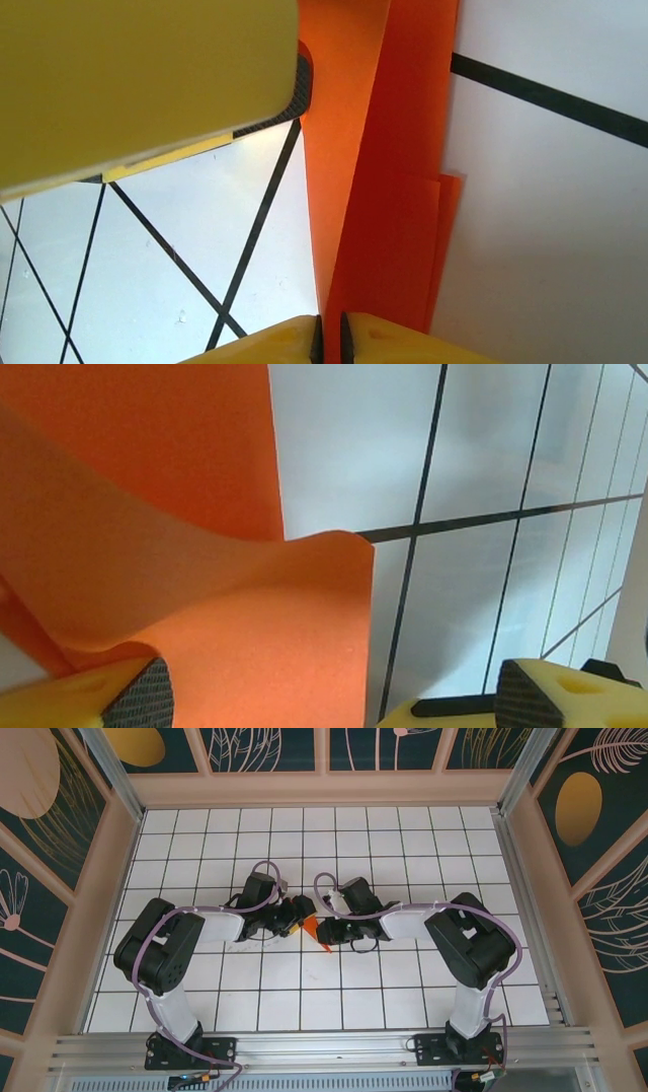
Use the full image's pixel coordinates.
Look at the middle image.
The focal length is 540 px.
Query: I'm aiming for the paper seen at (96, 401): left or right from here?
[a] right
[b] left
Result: [b]
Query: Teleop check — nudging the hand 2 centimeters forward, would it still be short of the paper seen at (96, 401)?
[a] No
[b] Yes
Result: [a]
